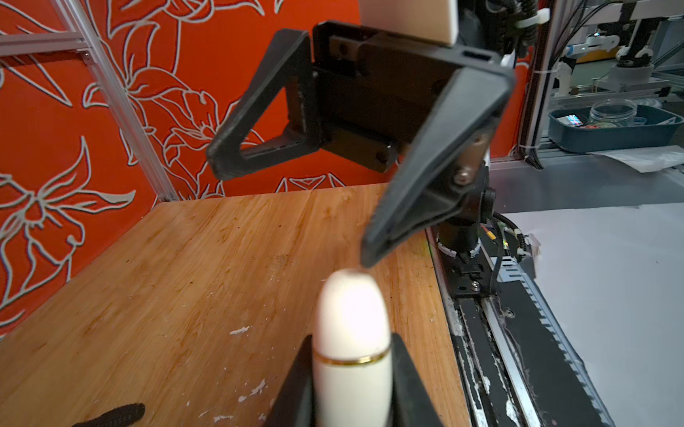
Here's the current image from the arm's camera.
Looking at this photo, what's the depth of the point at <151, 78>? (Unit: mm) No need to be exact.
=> 663
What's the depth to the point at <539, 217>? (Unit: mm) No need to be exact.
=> 482
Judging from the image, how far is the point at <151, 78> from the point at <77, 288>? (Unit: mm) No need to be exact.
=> 469
